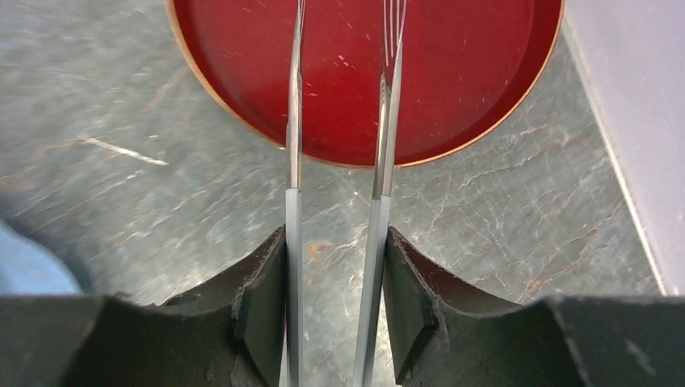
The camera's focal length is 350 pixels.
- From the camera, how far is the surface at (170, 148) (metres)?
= 0.271
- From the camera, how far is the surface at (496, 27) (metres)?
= 0.286
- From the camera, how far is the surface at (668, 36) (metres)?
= 0.259
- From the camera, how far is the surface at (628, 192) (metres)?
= 0.295
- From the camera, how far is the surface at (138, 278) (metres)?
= 0.266
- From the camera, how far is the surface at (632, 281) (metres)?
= 0.289
